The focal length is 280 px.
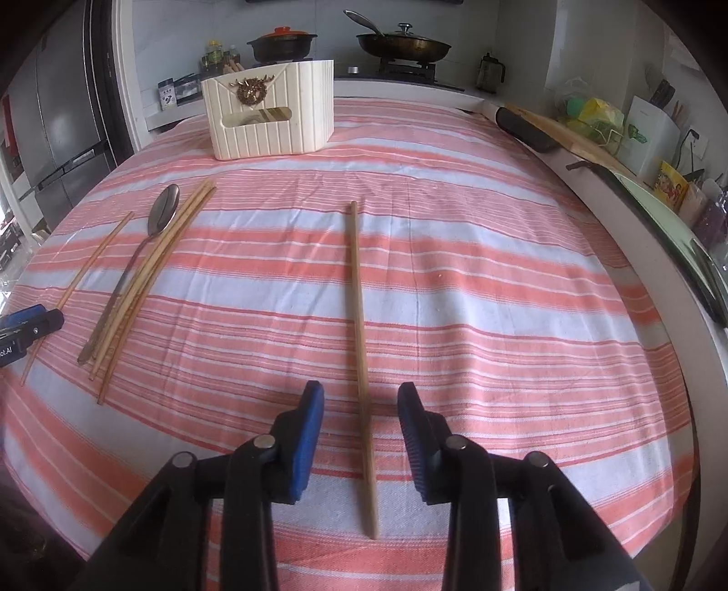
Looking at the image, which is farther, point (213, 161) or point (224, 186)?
point (213, 161)

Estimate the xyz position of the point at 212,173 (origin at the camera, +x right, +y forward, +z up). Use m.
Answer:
(-0.183, 0.280, 0.175)

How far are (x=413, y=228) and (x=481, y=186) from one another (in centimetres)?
13.4

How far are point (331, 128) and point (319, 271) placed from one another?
290 mm

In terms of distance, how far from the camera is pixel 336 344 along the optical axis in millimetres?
148

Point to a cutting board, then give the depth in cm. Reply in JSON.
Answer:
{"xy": [564, 132], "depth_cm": 31.9}

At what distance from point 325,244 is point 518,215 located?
7.73 inches

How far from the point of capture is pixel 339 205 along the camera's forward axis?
231mm

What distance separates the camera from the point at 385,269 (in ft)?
0.600

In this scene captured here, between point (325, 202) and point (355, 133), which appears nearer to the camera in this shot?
point (325, 202)

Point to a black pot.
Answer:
(282,43)

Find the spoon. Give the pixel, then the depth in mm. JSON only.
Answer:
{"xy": [164, 211], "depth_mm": 211}

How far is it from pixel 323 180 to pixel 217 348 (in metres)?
0.197

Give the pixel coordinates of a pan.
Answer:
(403, 46)

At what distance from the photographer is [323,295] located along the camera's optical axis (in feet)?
0.552

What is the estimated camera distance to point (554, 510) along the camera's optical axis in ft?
0.148

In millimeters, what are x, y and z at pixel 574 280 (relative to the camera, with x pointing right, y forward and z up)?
(184, 186, 29)

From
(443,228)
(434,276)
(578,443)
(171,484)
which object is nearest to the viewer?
(171,484)

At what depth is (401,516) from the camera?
94 millimetres

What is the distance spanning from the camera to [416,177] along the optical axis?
269mm

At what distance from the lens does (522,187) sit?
282 mm
